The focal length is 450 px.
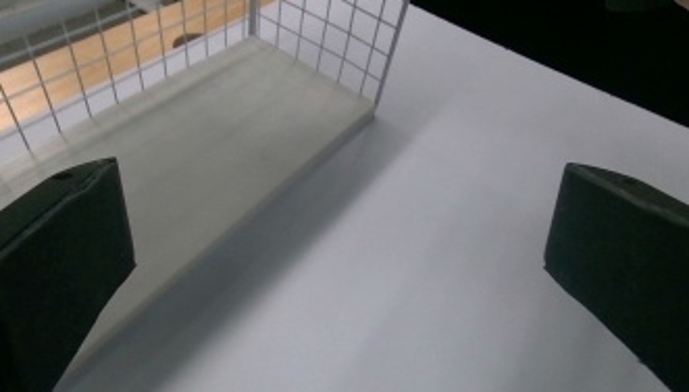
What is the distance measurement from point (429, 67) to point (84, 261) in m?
0.476

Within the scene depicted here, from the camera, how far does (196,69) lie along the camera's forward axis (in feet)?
1.303

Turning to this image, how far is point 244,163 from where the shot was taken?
0.336 meters

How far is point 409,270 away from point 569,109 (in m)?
0.290

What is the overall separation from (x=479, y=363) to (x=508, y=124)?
255mm

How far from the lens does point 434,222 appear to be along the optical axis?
355 mm

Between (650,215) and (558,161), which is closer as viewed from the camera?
(650,215)

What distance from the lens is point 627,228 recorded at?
77mm

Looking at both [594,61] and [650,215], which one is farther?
[594,61]

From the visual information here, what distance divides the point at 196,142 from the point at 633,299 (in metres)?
0.313

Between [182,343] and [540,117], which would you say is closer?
[182,343]

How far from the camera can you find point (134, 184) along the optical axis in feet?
0.996

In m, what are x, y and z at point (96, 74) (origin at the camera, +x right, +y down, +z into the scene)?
(-0.235, -0.115, 0.407)

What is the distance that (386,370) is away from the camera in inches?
10.68

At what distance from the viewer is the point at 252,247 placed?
0.309m

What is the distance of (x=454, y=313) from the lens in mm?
306

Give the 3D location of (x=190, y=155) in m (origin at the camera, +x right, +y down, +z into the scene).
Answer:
(-0.116, -0.030, 0.330)

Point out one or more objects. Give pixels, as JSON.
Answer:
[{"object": "basket", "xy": [325, 3]}]
